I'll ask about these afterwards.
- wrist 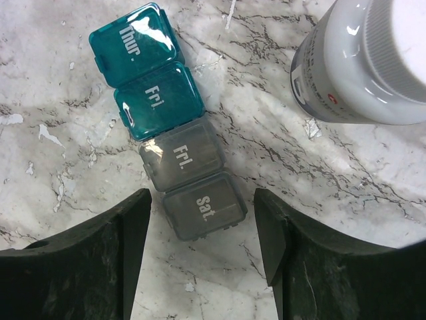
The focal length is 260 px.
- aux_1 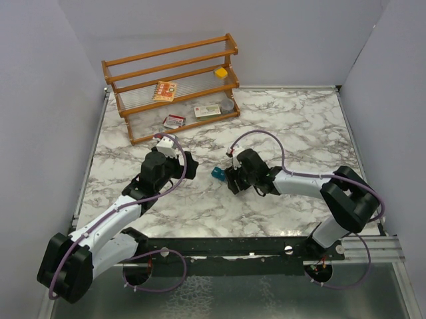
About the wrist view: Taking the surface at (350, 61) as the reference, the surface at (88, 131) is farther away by 3.2 in.
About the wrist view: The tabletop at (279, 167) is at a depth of 5.9 in.
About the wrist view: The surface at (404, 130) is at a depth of 5.5 in.
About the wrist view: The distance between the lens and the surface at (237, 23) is 5.5 in.
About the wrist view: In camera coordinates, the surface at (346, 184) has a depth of 5.8 in.
